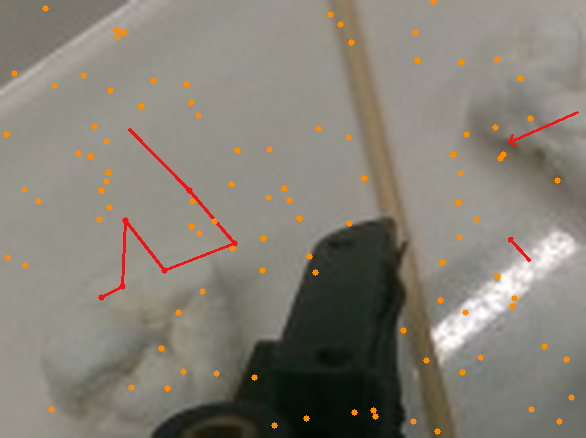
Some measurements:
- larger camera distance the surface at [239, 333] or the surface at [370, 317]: the surface at [239, 333]
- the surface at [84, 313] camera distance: 11.3 centimetres
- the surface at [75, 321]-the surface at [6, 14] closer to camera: the surface at [75, 321]
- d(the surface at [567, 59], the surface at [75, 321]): 7.1 centimetres
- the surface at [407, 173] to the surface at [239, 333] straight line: 3.4 centimetres
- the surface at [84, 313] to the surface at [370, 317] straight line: 4.8 centimetres
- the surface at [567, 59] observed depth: 11.6 centimetres
